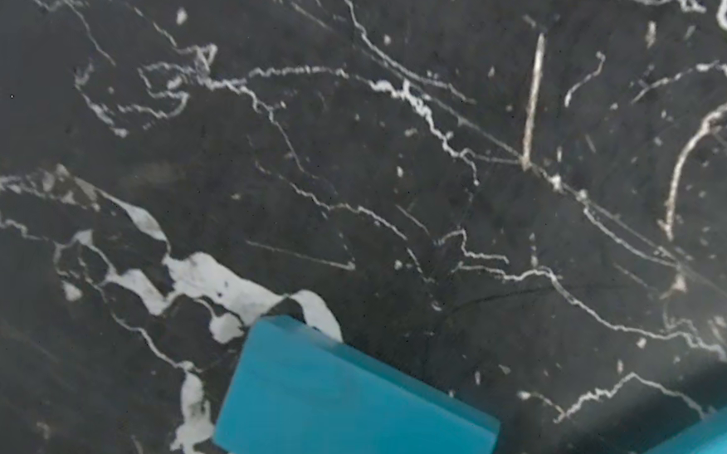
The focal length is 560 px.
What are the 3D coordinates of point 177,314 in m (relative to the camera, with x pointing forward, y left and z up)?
(0.151, 0.045, -0.022)

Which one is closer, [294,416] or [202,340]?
[294,416]

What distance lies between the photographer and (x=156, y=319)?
0.153 m

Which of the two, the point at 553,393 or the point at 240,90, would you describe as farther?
the point at 240,90

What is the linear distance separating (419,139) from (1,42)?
4.45 inches

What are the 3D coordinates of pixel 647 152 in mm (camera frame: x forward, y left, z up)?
(120, -64, 16)

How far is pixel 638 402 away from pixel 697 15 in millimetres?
82

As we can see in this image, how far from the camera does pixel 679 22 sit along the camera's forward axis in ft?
0.394

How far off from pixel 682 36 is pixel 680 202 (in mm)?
35

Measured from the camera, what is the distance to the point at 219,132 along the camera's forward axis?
5.97 inches

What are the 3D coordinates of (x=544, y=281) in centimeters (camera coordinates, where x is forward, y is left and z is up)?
(12.4, -4.2, -1.2)

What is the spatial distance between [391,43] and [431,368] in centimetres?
7.3

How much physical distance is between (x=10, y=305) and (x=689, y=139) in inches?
6.88

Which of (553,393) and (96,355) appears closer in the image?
(553,393)

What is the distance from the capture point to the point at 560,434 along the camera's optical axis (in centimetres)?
12.0

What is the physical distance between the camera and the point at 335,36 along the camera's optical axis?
14.4 cm

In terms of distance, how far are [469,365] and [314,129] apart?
0.214 ft

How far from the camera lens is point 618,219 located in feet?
0.394

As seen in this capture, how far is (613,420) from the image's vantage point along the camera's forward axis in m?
0.117

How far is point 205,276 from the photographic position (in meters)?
0.150

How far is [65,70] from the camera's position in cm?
16.6
